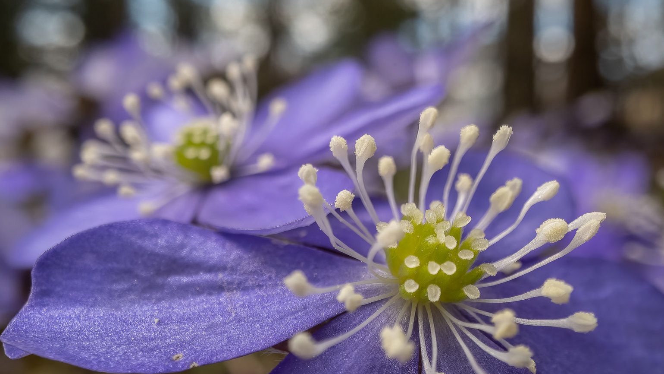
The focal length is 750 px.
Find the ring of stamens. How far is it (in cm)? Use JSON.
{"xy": [439, 262], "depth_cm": 2.9}
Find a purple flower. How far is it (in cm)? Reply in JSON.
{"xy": [220, 151], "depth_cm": 4.0}
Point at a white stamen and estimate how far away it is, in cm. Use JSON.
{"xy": [567, 322], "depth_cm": 2.7}
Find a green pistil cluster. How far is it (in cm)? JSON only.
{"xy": [436, 256], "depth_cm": 2.9}
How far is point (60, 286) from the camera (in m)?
0.026
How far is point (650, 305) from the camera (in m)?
0.031
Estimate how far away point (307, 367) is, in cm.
2.7
